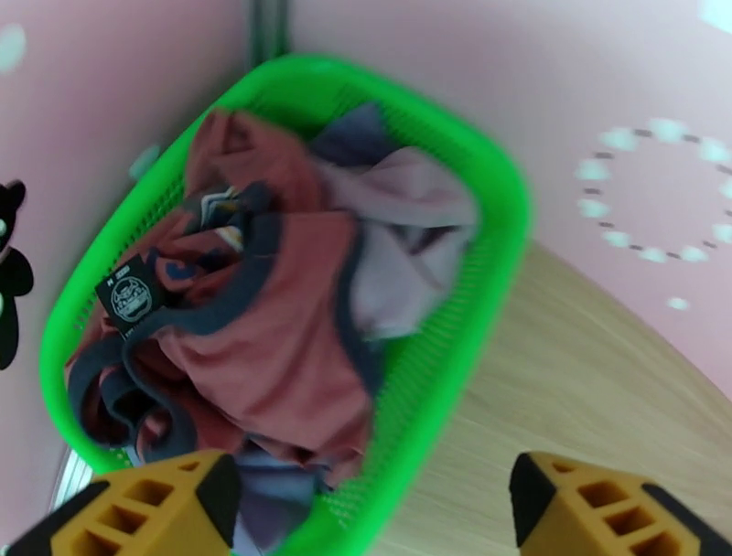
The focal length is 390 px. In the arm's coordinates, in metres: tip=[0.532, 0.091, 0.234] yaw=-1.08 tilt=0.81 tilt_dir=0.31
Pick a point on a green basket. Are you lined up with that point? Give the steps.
Green basket: at (296, 91)
Spot straight below the gripper: (332, 437)
Error right in the image ≈ -0.040 m
Error up in the image ≈ 0.277 m
Image right, in the arm's axes = (cos(yaw), sin(yaw)) = (cos(-1.08), sin(-1.08)) = (0.471, -0.882)
Image up, in the arm's axes = (-sin(yaw), cos(yaw)) = (0.882, 0.471)
Move = error right · image right + error up · image up = -0.040 · (0.471, -0.882) + 0.277 · (0.882, 0.471) = (0.225, 0.166) m
Target = tip + move = (0.532, 0.091) + (0.225, 0.166) = (0.757, 0.257) m
Length of the move = √(0.225² + 0.166²) = 0.280 m
Lined up (within 0.02 m)? 0.280 ≥ 0.02, so no
